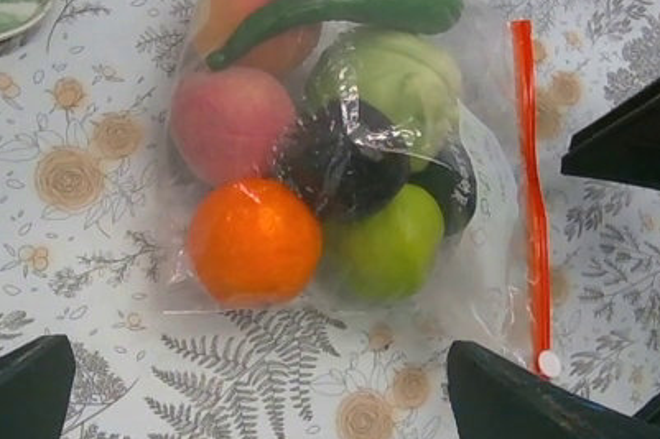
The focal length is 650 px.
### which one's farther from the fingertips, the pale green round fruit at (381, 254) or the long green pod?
The long green pod

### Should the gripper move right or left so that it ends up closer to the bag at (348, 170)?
Right

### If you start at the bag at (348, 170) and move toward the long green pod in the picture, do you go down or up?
Up

